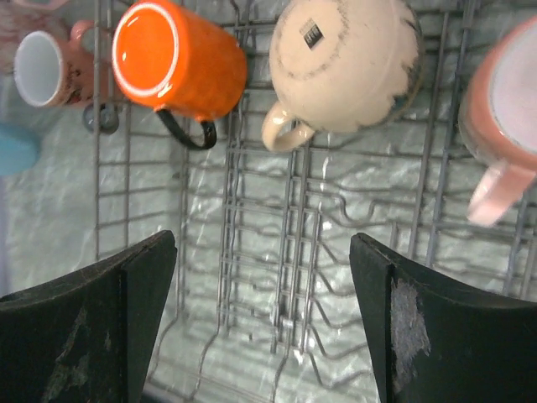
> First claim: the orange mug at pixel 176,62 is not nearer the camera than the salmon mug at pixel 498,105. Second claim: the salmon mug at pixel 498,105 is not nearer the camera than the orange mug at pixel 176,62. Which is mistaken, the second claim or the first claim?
the second claim
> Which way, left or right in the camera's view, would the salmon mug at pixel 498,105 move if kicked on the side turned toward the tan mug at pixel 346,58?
right
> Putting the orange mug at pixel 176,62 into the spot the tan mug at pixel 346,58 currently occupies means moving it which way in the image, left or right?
right
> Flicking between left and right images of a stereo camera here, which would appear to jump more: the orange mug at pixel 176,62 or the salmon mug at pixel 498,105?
the salmon mug
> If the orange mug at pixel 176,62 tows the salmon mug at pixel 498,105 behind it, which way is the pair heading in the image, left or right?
left
